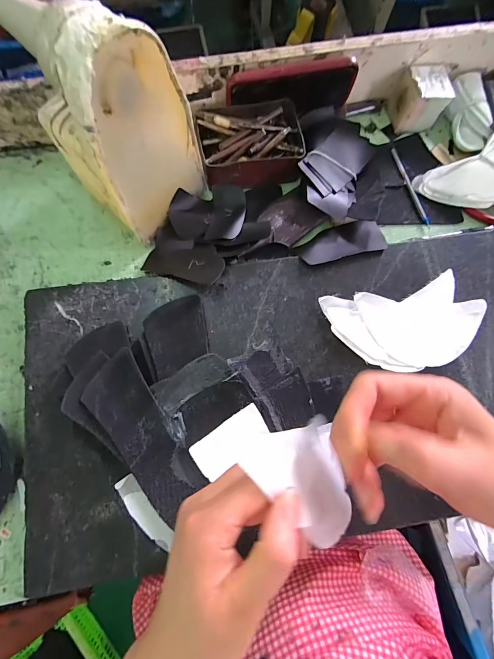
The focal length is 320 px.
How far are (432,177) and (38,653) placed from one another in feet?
4.787

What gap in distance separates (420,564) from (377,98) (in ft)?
2.074

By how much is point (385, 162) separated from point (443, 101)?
97 millimetres

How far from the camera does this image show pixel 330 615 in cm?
31.4

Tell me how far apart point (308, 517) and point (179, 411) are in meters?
0.165

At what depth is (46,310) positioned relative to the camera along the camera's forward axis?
35.8 cm

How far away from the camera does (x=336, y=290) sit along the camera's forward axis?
0.371 m

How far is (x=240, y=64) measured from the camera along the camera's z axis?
1.267 feet

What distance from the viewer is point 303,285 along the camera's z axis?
37.7cm

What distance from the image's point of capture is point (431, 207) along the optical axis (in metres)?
0.433

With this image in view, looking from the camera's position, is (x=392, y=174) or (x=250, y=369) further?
(x=392, y=174)

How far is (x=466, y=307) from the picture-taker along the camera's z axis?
36.7 centimetres

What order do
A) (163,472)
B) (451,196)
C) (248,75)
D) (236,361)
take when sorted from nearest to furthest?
(163,472) < (236,361) < (248,75) < (451,196)

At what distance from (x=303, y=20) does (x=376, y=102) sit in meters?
0.924

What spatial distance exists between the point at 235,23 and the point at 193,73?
1627 mm

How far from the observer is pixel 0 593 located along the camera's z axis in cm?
31.5

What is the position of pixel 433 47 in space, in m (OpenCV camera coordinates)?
(0.234, -0.353, 0.406)

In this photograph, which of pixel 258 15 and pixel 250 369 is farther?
pixel 258 15

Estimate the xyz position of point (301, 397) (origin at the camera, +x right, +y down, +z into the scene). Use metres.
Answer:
(0.054, 0.066, 0.318)

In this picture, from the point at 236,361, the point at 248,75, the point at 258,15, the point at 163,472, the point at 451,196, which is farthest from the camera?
the point at 258,15

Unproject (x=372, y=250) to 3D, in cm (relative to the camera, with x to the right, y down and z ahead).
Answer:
(15.0, -9.5, 38.8)

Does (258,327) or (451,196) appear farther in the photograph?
(451,196)

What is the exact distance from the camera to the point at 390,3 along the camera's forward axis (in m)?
1.223
